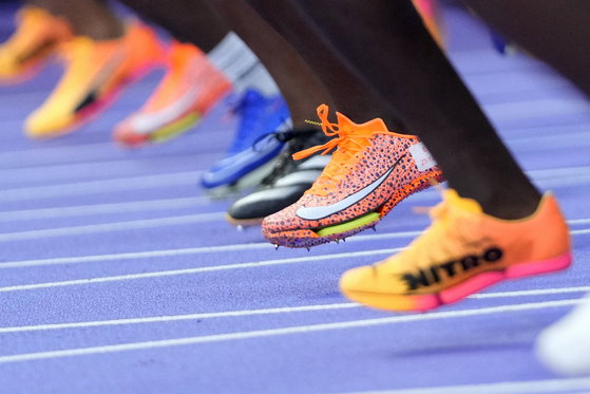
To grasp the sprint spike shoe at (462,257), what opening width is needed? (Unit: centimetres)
11.1
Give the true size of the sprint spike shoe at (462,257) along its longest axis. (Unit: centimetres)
25.1
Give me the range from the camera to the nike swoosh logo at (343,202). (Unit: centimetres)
166.4
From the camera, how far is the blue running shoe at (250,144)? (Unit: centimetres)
213.8
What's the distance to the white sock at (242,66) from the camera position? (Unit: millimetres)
2148
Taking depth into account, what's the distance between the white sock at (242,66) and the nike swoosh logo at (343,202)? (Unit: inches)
21.7
